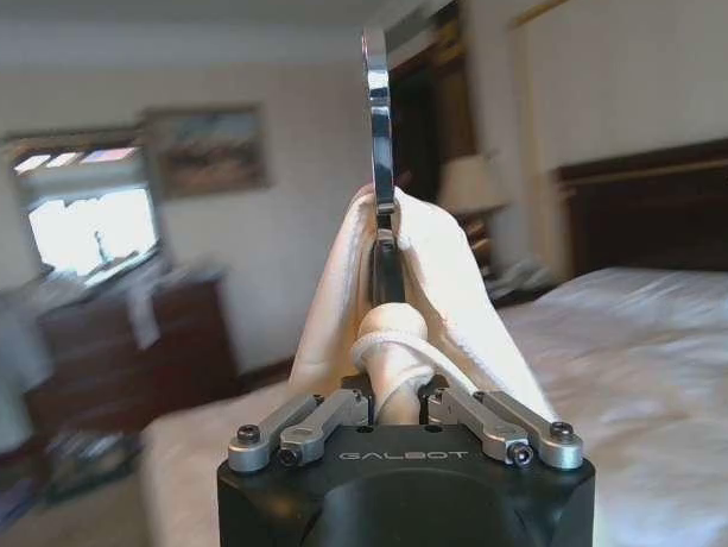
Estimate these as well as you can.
Input: If I'm looking through this camera, how far away is the spot at pixel <283, 94>? Round it.
Output: 3.5 metres
Input: whats closer to the camera the spot at pixel <479, 13> or the spot at pixel <353, 29>
Output: The spot at pixel <479, 13>
Input: Is the spot at pixel <567, 331> out past 0.6 metres from the camera?
Output: Yes
